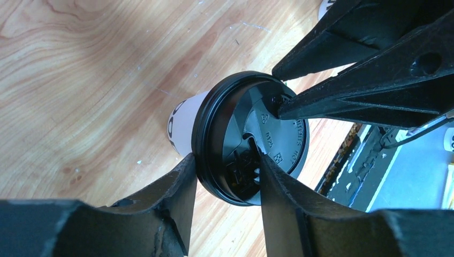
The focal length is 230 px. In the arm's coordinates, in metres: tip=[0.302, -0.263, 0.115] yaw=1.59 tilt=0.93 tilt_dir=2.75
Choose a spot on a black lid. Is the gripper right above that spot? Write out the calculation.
Black lid: at (240, 128)
Where the gripper would land: (228, 157)
Gap right in the image ≈ -0.002 m
Gap up in the image ≈ 0.019 m
Image right, in the arm's axes = (cos(yaw), sin(yaw)) = (cos(1.59), sin(1.59)) = (-0.019, 1.000)
Image up, in the arm's axes = (-sin(yaw), cos(yaw)) = (-1.000, -0.019)
Move = gap right × image right + gap up × image up = -0.002 × (-0.019, 1.000) + 0.019 × (-1.000, -0.019) = (-0.019, -0.002) m
Target = tip + move = (0.302, -0.263) + (-0.019, -0.002) = (0.283, -0.265) m
Distance to move = √((-0.019)² + (-0.002)²) = 0.019 m
Lined up (within 0.02 m)? 0.019 < 0.02, so yes
